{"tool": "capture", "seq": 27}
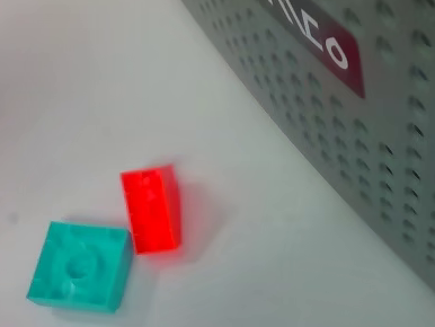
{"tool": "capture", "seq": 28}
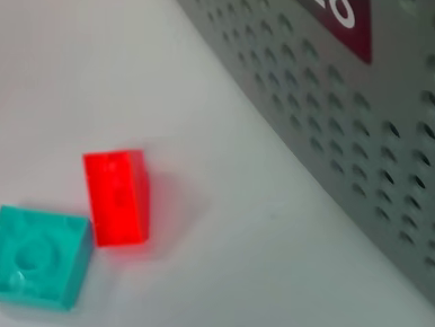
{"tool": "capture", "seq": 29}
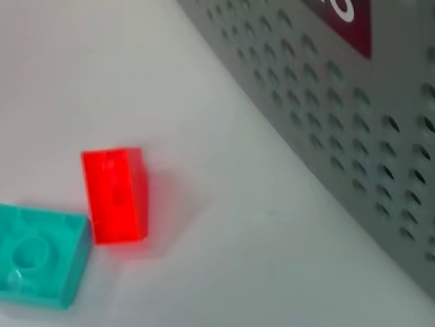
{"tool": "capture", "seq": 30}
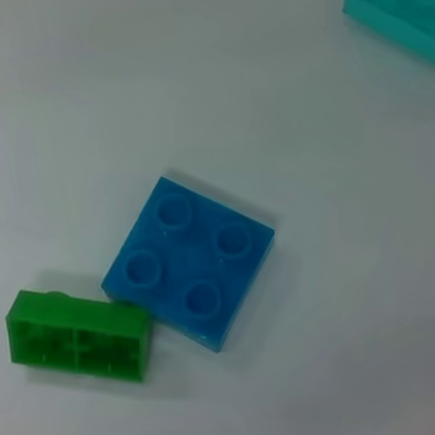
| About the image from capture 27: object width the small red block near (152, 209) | 0.022 m. |
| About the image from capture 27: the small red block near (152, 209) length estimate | 0.032 m. |
